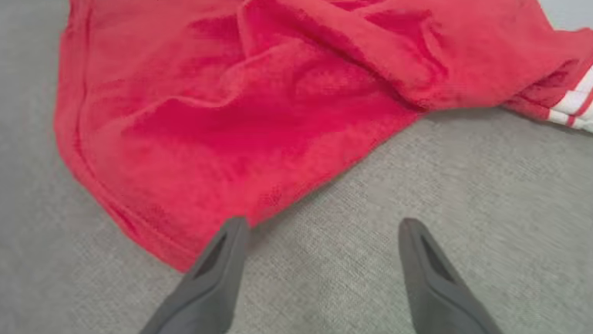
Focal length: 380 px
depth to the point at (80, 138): 20 centimetres
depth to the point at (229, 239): 10 centimetres
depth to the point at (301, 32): 20 centimetres
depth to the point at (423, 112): 22 centimetres
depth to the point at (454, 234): 18 centimetres
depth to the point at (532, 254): 17 centimetres
